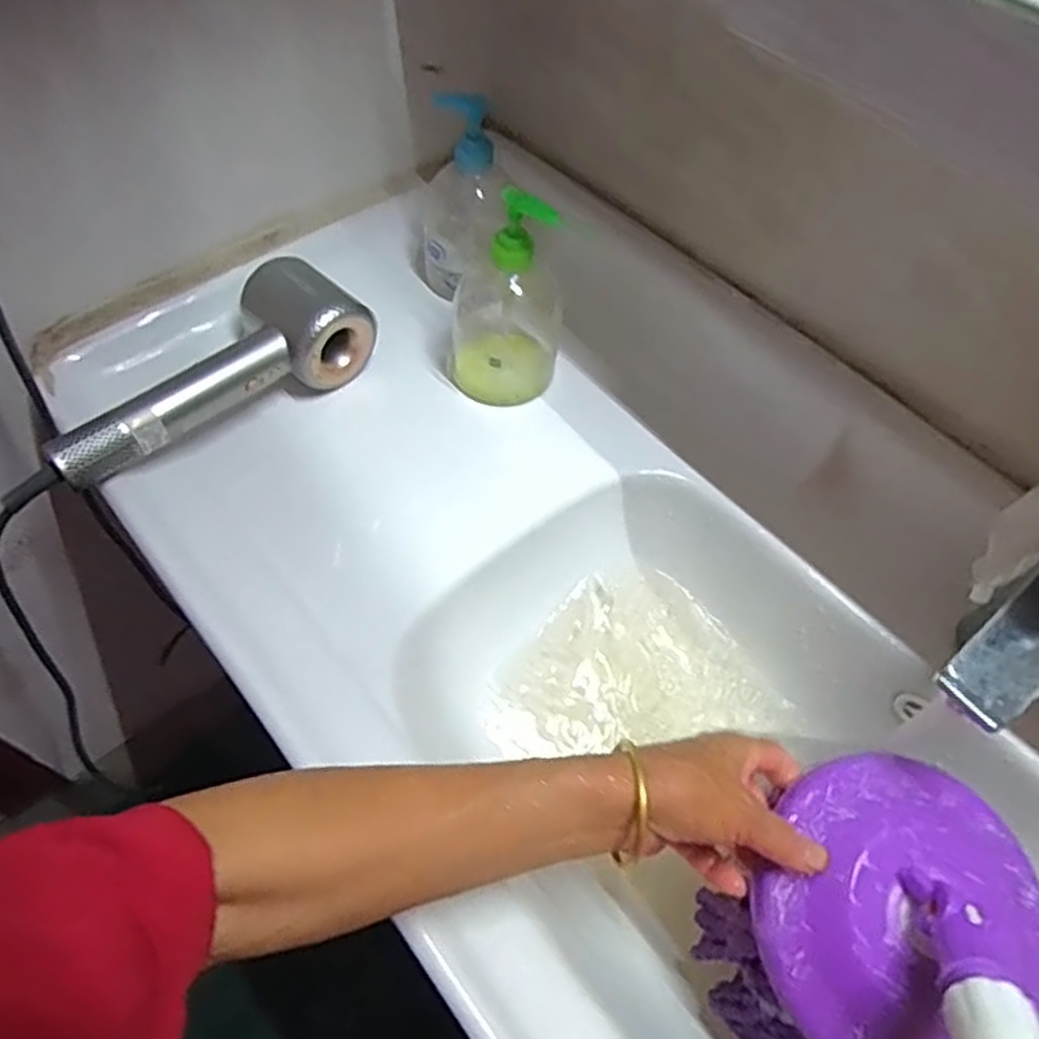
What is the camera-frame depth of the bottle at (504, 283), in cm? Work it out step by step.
Opposite edges: (517, 187), (500, 407)
Real size across the line of sight ~ 16.5 cm
Apparent size = sqrt((517 - 500)**2 + (407 - 187)**2) = 221 px
Focal length ~ 760 px
Depth = focal length * real size / apparent size = 760 * 16.5 / 221 = 56.7 cm
